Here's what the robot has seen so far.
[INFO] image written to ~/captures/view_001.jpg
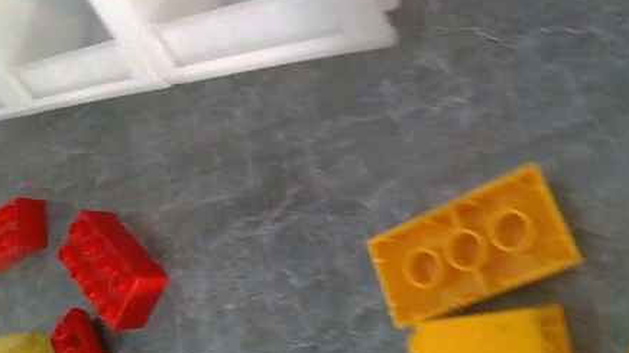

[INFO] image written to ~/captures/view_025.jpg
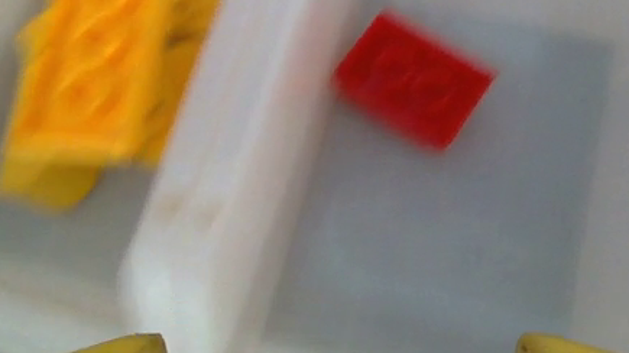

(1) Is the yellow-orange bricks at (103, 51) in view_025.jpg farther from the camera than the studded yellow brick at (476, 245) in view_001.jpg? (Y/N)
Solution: N
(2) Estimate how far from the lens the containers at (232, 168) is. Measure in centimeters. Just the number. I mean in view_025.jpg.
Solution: 13.5
